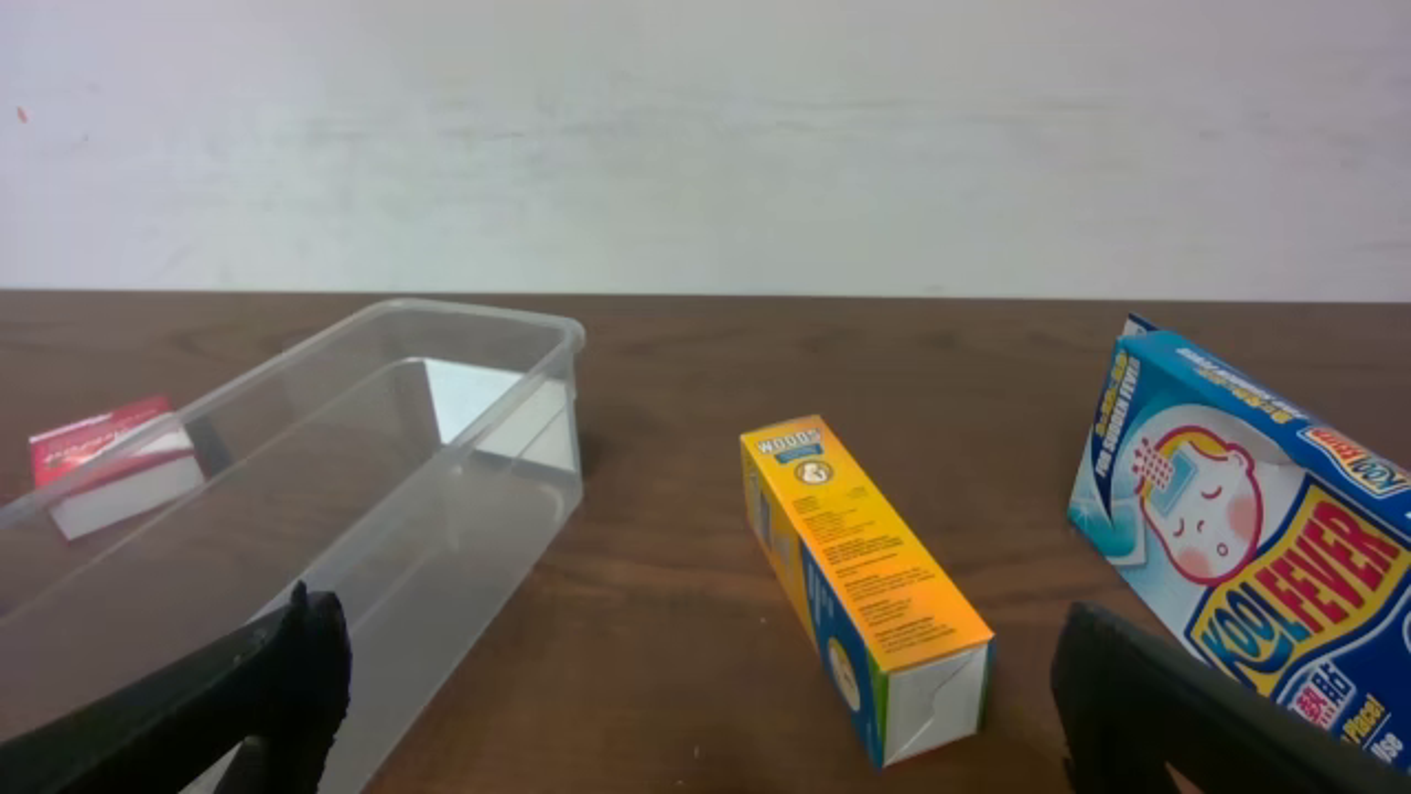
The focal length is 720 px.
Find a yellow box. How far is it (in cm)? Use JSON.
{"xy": [898, 631], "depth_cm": 23.4}
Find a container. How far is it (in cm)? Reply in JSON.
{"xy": [464, 470], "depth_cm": 27.4}
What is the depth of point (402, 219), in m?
0.619
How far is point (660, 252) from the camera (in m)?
0.603
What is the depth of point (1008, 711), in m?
0.269
